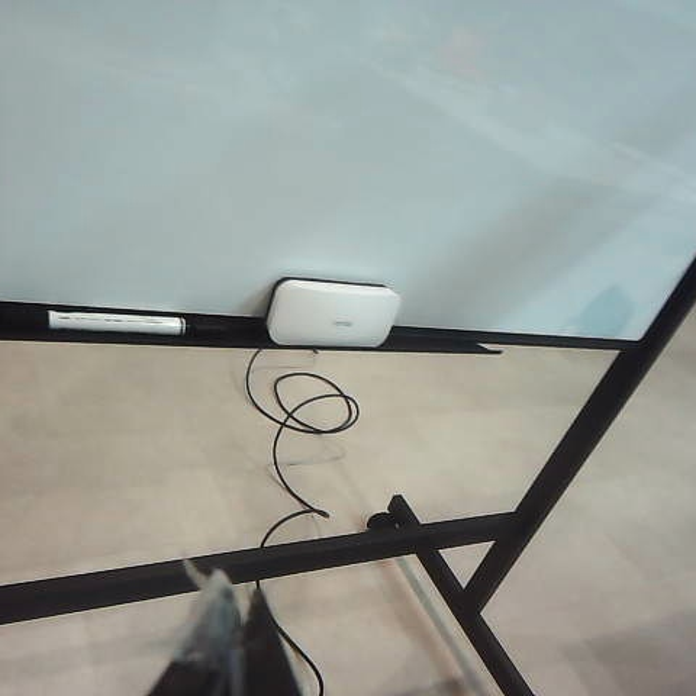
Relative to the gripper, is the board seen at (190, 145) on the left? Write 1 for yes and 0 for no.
1

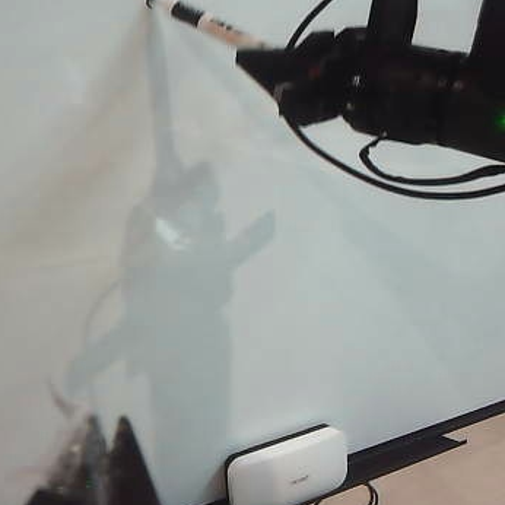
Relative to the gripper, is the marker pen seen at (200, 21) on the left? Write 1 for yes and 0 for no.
0

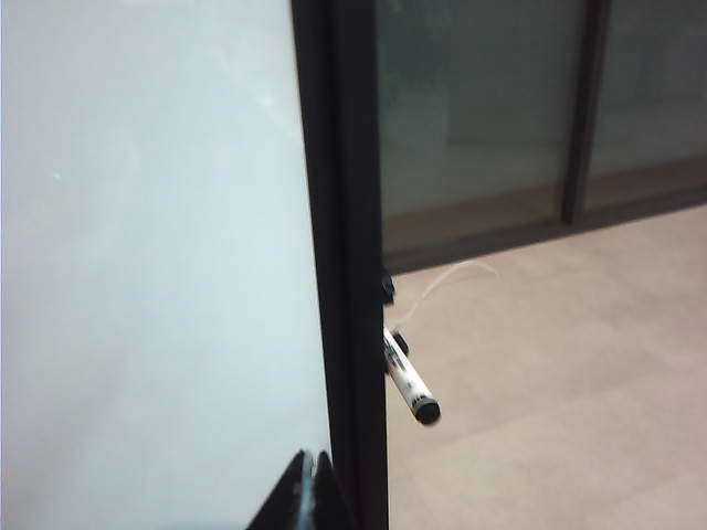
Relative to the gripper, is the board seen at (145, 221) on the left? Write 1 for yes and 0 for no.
1

